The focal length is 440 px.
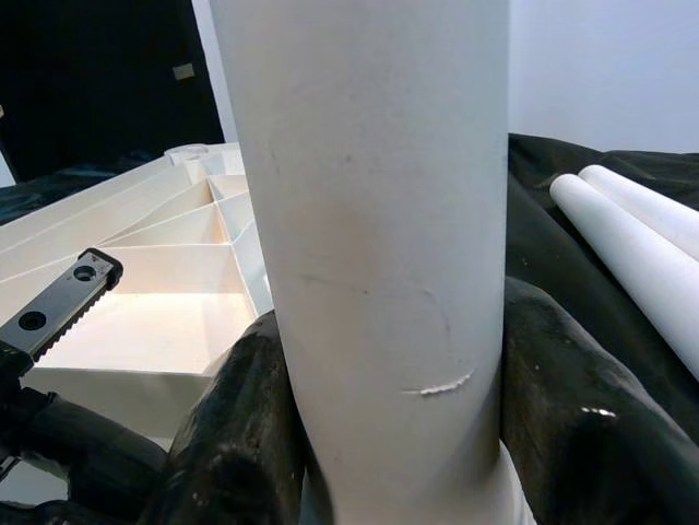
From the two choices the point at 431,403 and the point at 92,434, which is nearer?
the point at 431,403

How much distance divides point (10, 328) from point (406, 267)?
9.9 centimetres

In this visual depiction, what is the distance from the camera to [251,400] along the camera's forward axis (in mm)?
61

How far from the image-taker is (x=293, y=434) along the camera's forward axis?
0.069 metres

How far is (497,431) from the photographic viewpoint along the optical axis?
7.1cm

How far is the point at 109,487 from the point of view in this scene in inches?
3.83

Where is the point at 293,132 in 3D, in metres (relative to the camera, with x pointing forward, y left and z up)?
(0.052, 0.007, 0.015)

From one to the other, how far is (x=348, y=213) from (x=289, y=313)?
0.017 meters

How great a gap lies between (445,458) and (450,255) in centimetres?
3.2

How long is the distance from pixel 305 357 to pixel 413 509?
0.030 meters

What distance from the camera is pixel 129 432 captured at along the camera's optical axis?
10.8 cm

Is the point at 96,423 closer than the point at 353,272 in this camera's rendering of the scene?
No

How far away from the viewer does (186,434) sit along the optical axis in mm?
59

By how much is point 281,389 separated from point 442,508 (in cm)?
3.1

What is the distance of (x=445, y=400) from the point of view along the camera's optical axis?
2.40 inches

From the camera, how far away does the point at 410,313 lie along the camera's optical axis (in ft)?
0.181

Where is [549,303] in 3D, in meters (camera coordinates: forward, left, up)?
(0.072, -0.033, -0.008)

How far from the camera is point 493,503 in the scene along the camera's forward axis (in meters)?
0.072

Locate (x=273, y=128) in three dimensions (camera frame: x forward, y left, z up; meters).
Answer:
(0.053, 0.009, 0.016)

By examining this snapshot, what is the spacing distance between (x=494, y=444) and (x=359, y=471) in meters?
0.022
